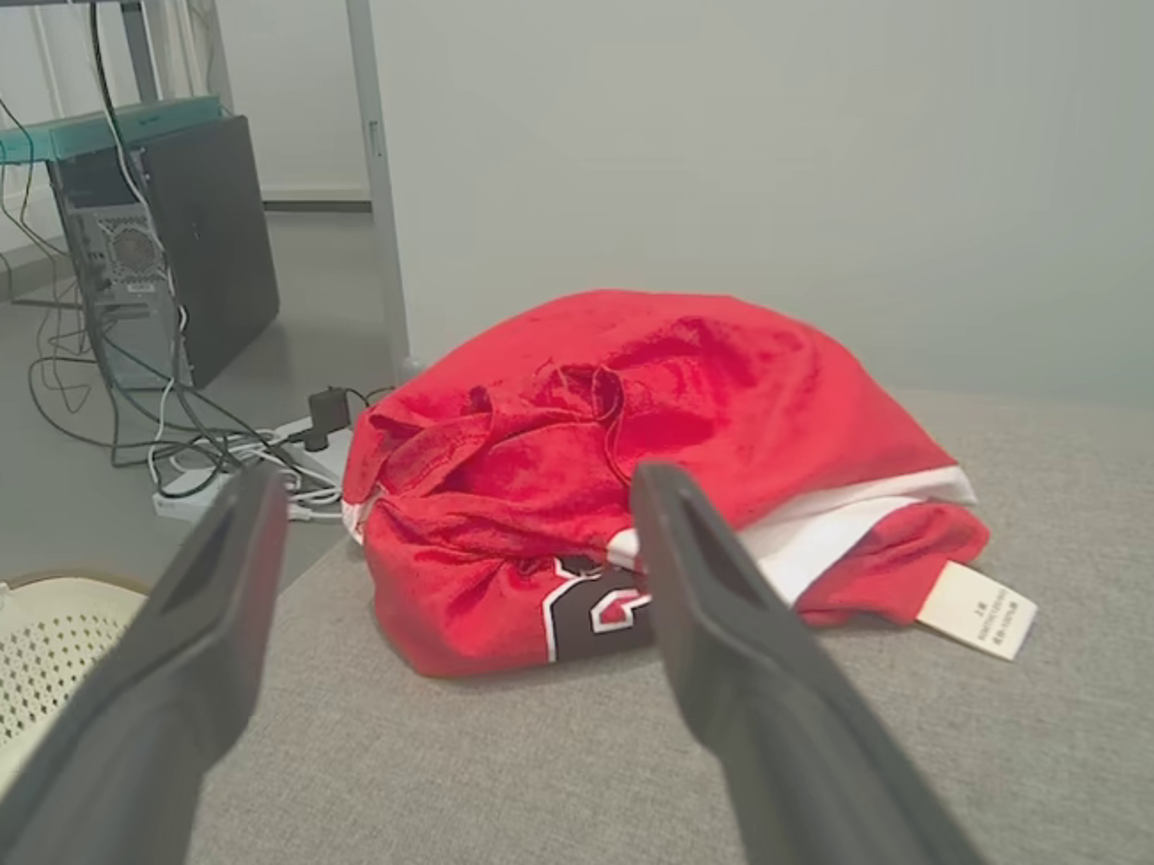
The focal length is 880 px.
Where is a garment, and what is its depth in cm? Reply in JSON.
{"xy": [486, 587], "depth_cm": 32.1}
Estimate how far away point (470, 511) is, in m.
0.325
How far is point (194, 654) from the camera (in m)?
0.076
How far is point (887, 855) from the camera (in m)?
0.059
